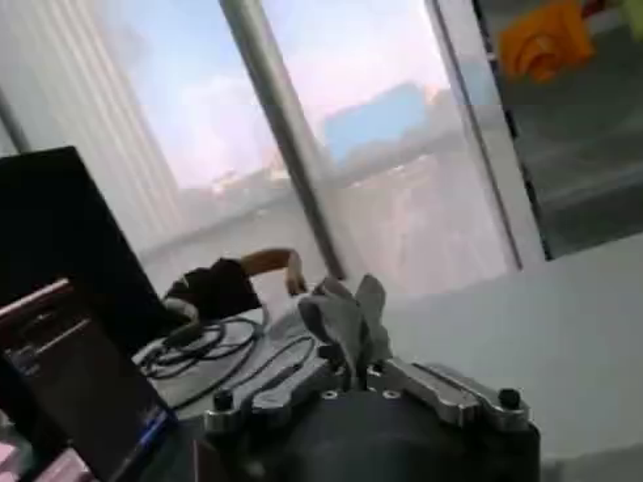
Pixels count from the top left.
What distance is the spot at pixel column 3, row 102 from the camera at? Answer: 209.3 cm from the camera.
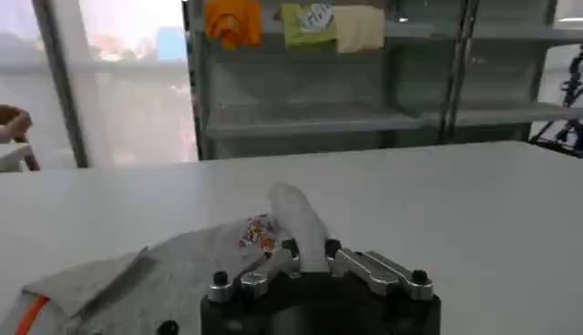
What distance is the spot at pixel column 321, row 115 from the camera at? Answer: 130.5 cm from the camera.
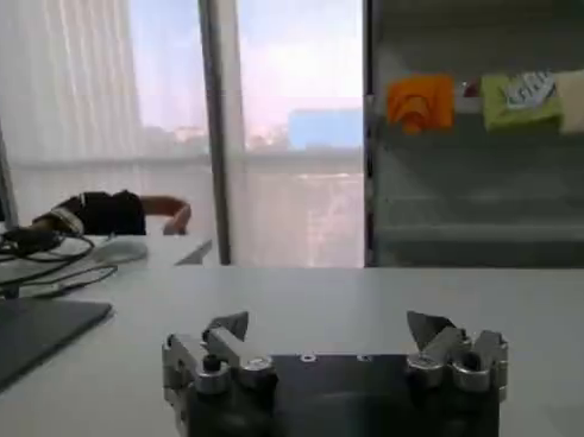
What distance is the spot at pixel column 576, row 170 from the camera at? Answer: 138.7 cm from the camera.
